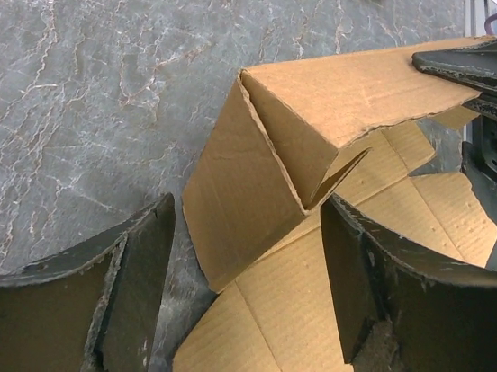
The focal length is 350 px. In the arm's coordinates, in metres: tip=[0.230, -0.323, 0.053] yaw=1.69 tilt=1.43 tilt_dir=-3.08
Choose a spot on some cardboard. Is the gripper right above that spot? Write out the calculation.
Cardboard: at (310, 128)
Going straight down, the gripper lands at: (246, 203)
Offset right in the picture ≈ -0.005 m (measured in the arm's xy plane; from this camera angle, the point appears right of the landing spot)
Offset up in the picture ≈ -0.003 m
Picture right, in the arm's axes = (cos(yaw), sin(yaw)) = (cos(1.69), sin(1.69)) = (-0.119, 0.993)
Picture up, in the arm's axes = (-sin(yaw), cos(yaw)) = (-0.993, -0.119)
Move = offset right · picture right + offset up · picture up = -0.005 · (-0.119, 0.993) + (-0.003) · (-0.993, -0.119) = (0.004, -0.005) m
Goal = tip + move = (0.230, -0.323) + (0.004, -0.005) = (0.234, -0.328) m
Distance to move = √(0.004² + (-0.005)²) = 0.006 m
Lined up (within 0.02 m)? 0.006 < 0.02, so yes
